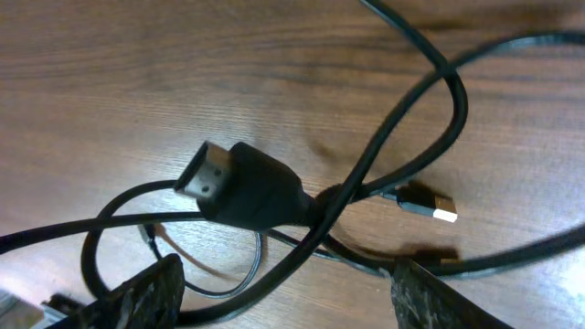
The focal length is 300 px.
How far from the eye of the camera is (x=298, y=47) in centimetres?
17.7

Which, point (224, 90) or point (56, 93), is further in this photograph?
point (56, 93)

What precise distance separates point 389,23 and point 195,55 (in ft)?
0.430

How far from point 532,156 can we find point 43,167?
1.491 ft

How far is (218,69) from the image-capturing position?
0.672 ft

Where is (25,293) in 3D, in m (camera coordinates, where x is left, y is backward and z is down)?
(0.461, -0.512, 0.226)

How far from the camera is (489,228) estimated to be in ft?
0.550

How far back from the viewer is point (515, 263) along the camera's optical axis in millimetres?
168

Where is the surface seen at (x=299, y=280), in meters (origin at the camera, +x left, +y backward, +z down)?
(-0.008, -0.240, 0.094)

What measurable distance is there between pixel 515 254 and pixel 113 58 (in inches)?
12.35

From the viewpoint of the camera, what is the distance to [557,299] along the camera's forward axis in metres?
0.166

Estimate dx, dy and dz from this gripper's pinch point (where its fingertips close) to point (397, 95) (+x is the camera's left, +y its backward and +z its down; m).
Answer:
(-0.060, -0.069, -0.073)

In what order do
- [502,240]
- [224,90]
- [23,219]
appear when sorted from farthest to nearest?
[23,219] → [224,90] → [502,240]

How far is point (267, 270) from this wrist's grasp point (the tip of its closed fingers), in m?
0.166

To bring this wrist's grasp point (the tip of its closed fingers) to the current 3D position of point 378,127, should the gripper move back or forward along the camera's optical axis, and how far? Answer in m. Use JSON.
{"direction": "forward", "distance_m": 0.079}

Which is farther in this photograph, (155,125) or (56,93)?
(56,93)

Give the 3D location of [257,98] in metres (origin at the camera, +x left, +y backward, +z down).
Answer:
(0.022, -0.200, -0.044)

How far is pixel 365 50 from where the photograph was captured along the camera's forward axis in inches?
6.42

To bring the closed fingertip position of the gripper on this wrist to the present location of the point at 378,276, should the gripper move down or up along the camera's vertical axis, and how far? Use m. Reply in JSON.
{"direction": "down", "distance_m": 0.044}

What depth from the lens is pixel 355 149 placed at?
18.4 centimetres

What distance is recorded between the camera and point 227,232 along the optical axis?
25.5 centimetres

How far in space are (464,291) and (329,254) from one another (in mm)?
89

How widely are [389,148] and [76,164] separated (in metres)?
0.319

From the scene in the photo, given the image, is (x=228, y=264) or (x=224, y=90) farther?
(x=228, y=264)

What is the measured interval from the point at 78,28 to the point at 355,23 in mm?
232

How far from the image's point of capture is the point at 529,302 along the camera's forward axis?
0.172 m

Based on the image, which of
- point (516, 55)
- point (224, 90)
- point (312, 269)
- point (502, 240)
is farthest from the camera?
point (312, 269)
